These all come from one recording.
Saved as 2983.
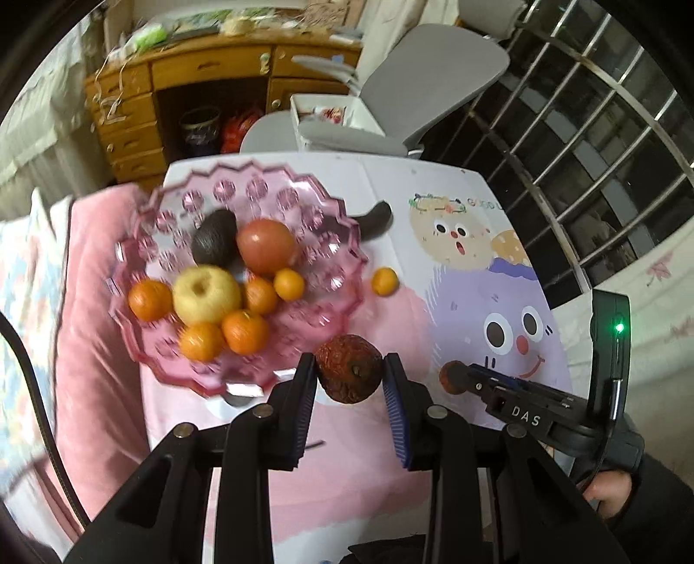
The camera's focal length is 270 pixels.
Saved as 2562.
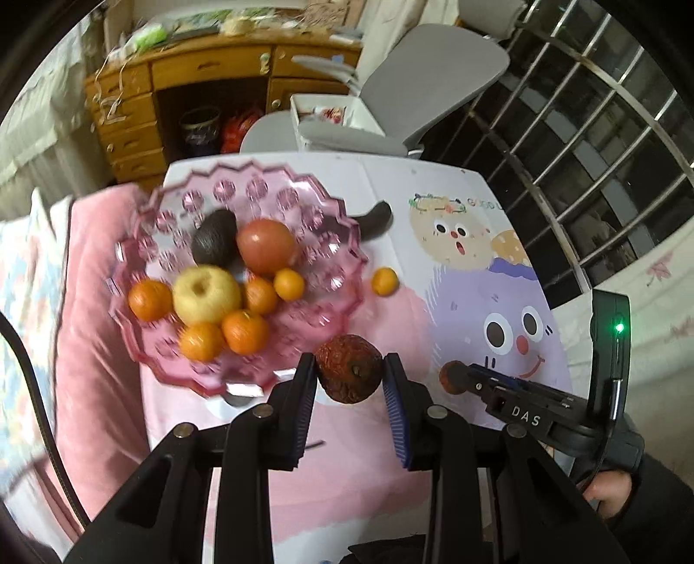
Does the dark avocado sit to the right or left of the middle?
left
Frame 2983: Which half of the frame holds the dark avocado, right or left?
left
